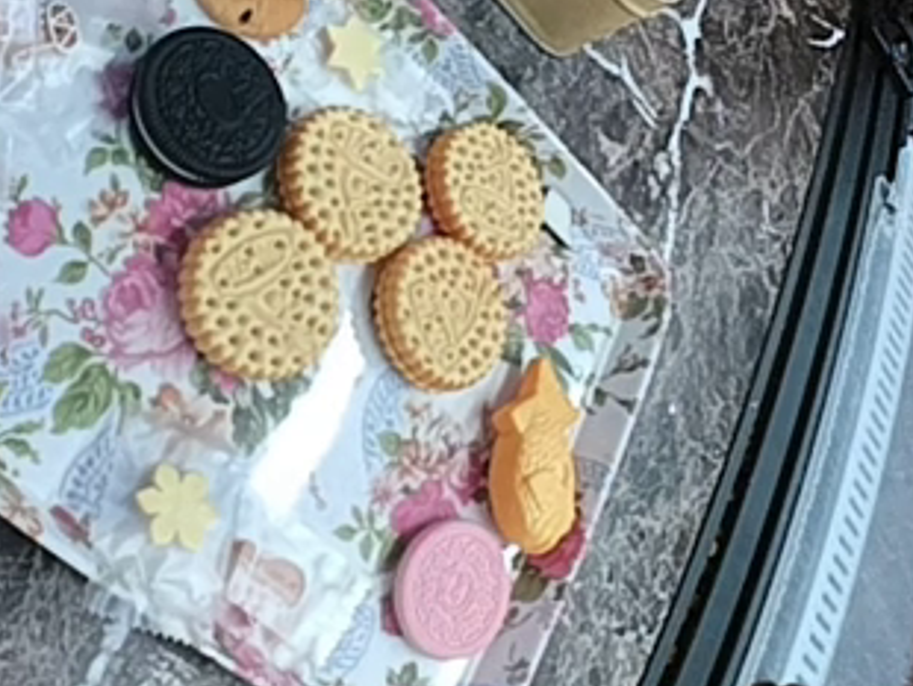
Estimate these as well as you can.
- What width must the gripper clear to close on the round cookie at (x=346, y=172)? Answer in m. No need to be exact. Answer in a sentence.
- The width across the round cookie at (x=346, y=172) works out to 0.05 m.
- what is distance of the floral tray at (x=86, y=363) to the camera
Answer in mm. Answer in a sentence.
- The estimated depth of the floral tray at (x=86, y=363) from the camera is 252 mm.
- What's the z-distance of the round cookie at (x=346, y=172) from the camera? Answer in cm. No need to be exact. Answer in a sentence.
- In this image, the depth of the round cookie at (x=346, y=172) is roughly 30 cm.
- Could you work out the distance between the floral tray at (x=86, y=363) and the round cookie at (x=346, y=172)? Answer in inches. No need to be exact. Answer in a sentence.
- The estimated distance from the round cookie at (x=346, y=172) to the floral tray at (x=86, y=363) is 4 in.
